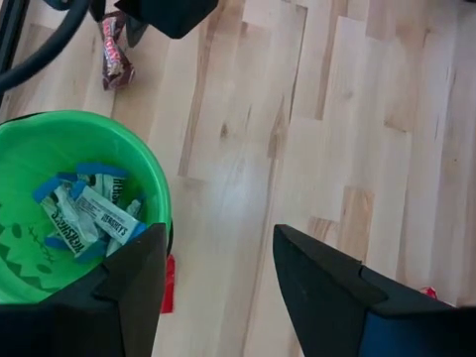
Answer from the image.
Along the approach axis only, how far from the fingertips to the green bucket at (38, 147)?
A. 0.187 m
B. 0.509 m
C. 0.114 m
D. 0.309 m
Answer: A
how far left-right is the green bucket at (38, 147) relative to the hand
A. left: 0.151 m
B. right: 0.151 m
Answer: A
